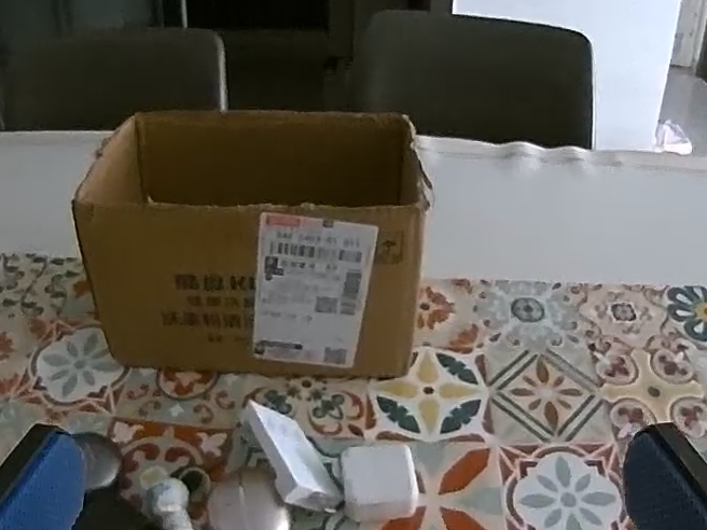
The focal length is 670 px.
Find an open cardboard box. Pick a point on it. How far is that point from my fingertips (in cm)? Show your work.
Where the fingertips would meet: pixel (357, 423), depth: about 12.9 cm
Open cardboard box: pixel (251, 260), depth: about 44.0 cm
Ahead = object depth - fingertip depth = 44.0 - 12.9 = 31.1 cm
Right of the fingertips: about -6.8 cm
Down from the fingertips: about -2.4 cm
Total distance = sqrt(ahead^2 + right^2 + down^2) = sqrt(31.1^2 + (-6.8)^2 + (-2.4)^2) = 31.9 cm
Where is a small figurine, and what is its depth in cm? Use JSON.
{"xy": [169, 507], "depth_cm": 36.6}
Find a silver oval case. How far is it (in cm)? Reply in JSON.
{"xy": [248, 513], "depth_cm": 36.6}
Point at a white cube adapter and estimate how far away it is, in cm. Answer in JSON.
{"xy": [382, 480], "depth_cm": 39.1}
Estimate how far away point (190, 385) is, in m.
0.493
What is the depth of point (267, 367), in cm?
49.5
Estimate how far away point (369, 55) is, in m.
1.005
